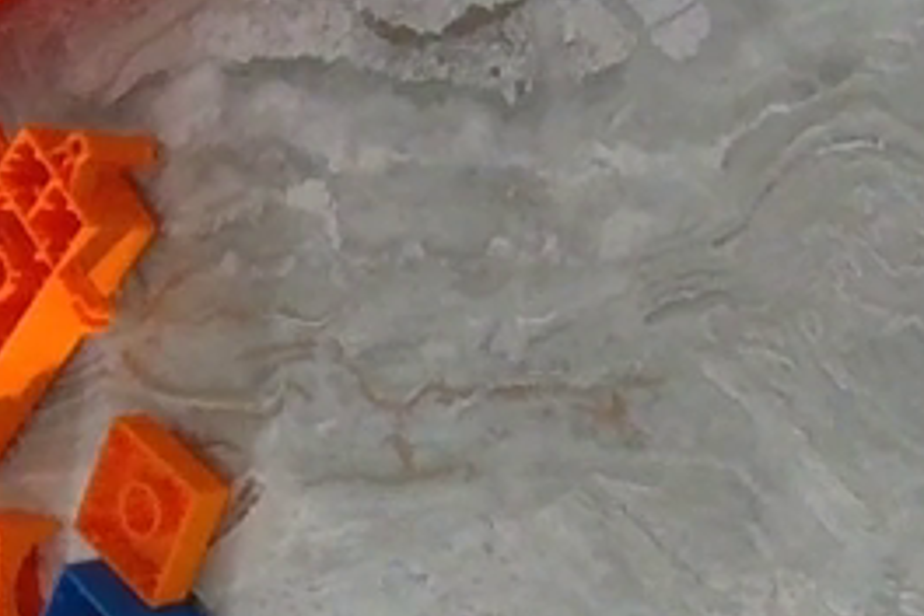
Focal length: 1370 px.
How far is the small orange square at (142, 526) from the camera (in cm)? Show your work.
Real size: about 3.5 cm
Endpoints: (120, 575), (184, 438)
Apparent size = sqrt((184 - 120)^2 + (575 - 438)^2) = 151 px
Distance from the camera = focal length * real size / apparent size = 1370 * 3.5 / 151 = 31.8 cm
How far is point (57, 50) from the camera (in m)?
0.33
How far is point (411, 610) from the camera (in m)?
0.28
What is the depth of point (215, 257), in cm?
30.7
